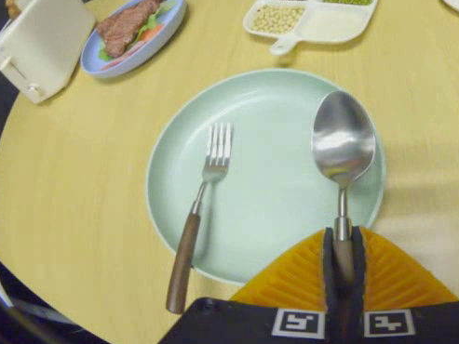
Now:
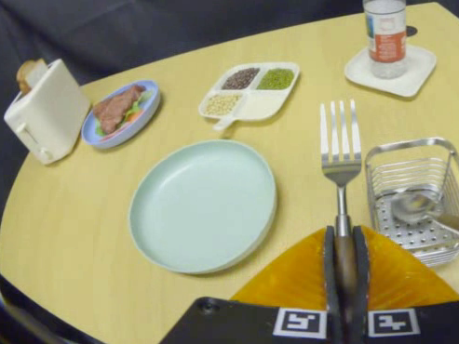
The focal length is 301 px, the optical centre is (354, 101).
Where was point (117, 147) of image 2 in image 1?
[127, 75]
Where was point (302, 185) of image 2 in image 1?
[409, 139]
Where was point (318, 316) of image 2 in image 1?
on the gripper
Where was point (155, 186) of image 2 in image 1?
[182, 134]
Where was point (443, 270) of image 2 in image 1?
out of view
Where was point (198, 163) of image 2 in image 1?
[249, 99]
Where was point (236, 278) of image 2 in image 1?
hidden
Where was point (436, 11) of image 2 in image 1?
out of view
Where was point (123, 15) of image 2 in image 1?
out of view
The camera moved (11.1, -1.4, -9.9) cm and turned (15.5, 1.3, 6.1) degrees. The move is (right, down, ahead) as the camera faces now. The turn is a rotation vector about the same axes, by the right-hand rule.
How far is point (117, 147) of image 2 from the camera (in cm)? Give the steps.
Same point in image 1: (127, 75)
Lens distortion: too large to triangulate
Depth by eye ≈ 42.1 cm
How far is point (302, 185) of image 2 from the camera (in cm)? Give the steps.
Same point in image 1: (409, 139)
Lens distortion: too large to triangulate
Depth by eye ≈ 33.8 cm
